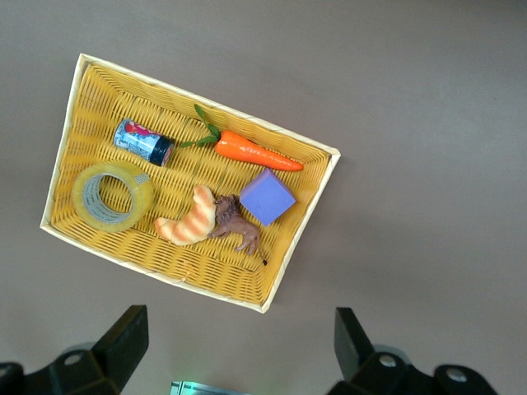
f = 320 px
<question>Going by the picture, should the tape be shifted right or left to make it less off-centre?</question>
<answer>Right.</answer>
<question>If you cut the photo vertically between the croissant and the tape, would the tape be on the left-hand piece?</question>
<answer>Yes.</answer>
